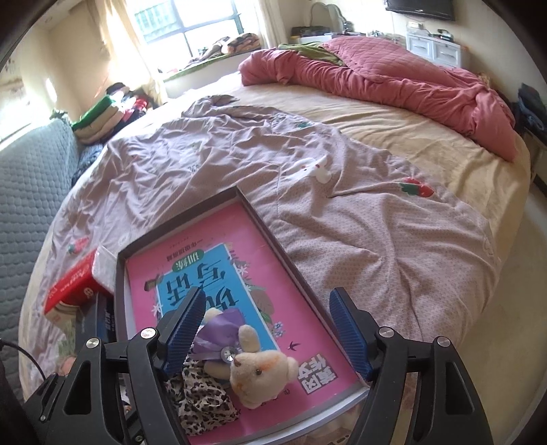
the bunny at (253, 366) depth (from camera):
146 mm
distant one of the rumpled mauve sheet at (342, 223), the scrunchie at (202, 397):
the rumpled mauve sheet
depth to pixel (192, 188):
356 mm
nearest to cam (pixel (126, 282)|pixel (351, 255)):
pixel (351, 255)
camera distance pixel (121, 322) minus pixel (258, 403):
66 mm
